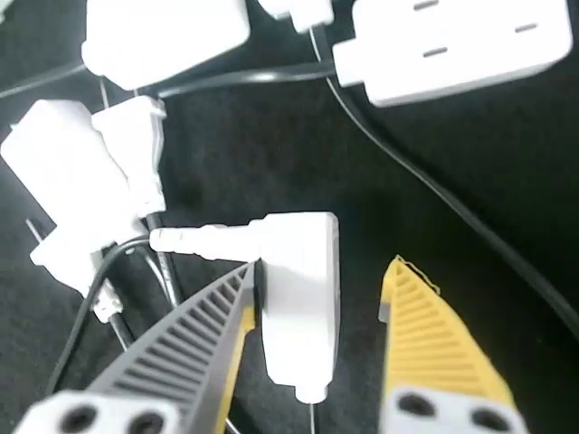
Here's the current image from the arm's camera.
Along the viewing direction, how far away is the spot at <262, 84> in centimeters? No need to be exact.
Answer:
Roughly 14 cm.
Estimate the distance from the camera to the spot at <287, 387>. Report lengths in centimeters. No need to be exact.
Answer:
15 cm.
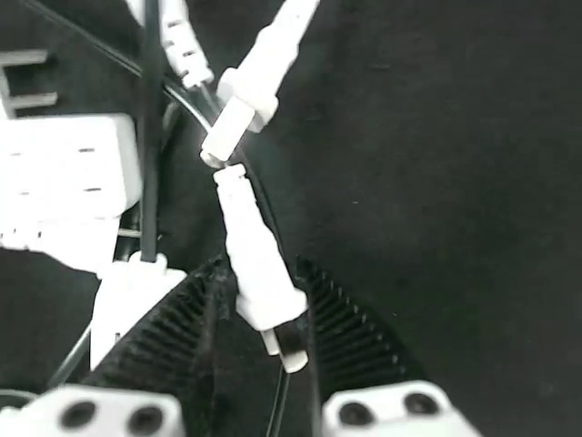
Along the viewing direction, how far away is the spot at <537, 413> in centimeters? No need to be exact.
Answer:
Roughly 21 cm.
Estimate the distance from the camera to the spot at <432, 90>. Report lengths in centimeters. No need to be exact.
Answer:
15 cm.
